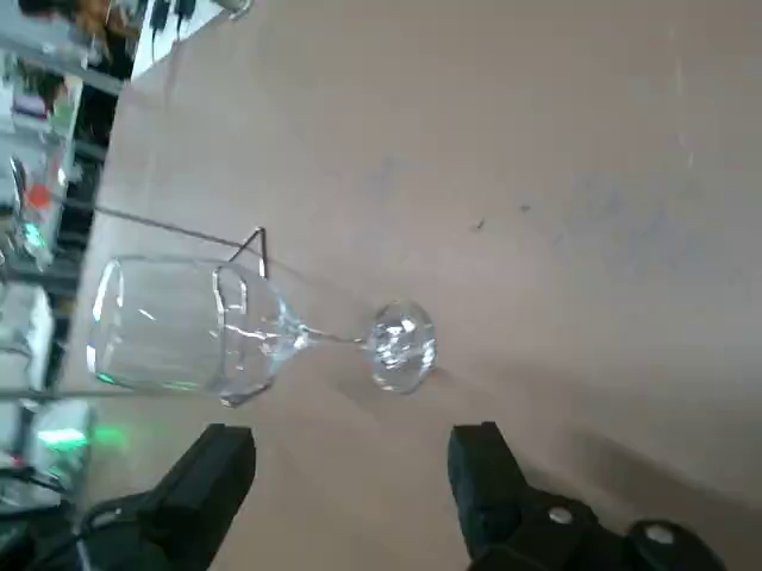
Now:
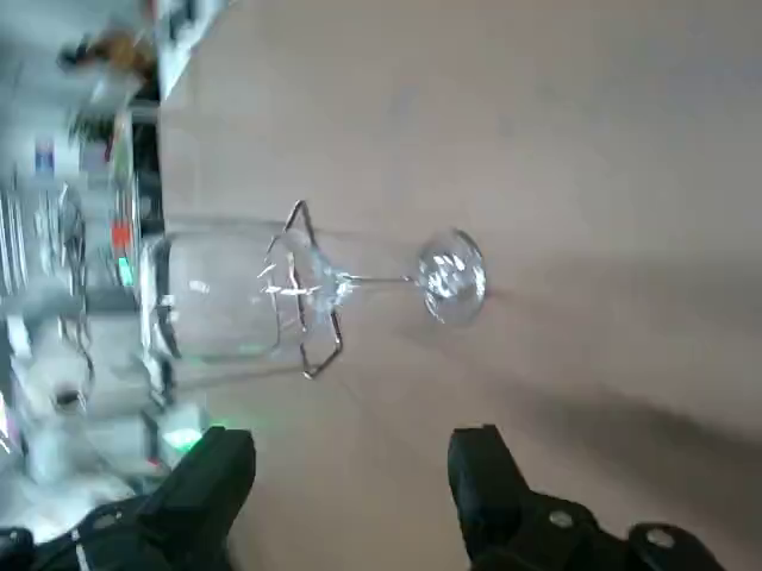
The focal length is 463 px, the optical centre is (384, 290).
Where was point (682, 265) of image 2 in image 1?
[608, 393]
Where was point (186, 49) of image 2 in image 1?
[169, 40]
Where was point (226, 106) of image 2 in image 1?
[201, 111]
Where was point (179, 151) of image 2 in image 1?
[134, 136]
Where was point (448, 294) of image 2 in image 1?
[394, 362]
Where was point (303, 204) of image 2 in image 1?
[262, 231]
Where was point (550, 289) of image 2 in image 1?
[491, 382]
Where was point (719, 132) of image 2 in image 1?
[655, 291]
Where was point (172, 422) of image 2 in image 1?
[52, 419]
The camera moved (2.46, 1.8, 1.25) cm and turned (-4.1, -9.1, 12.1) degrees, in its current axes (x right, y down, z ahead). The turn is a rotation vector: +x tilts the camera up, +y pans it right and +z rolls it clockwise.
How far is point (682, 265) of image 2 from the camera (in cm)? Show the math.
Same point in image 1: (608, 393)
Lens distortion: small
Without the rotation = (608, 393) rotated by (4.1, 9.1, -12.1) degrees = (719, 306)
Shift in y = 306 − 265 = 41 px
Pixels from centre = 306 − 290 = 16 px
Depth = (focal length × move down − pixels from centre × move ahead) ÷ shift = (463 × 1.8 − 16 × 1.25) ÷ 41 = (833.4 − 20) ÷ 41 = 813.4 ÷ 41 = 19.8 cm
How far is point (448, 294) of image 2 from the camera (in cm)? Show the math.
Same point in image 1: (394, 362)
Lens distortion: small
Without the rotation = (394, 362) rotated by (4.1, 9.1, -12.1) degrees = (479, 318)
Shift in x = 479 − 448 = 31 px
Pixels from centre = 479 − 384 = 95 px
Depth = (focal length × move right − pixels from centre × move ahead) ÷ shift = (463 × 2.46 − 95 × 1.25) ÷ 31 = (1138.98 − 118.75) ÷ 31 = 1020.23 ÷ 31 = 32.9 cm
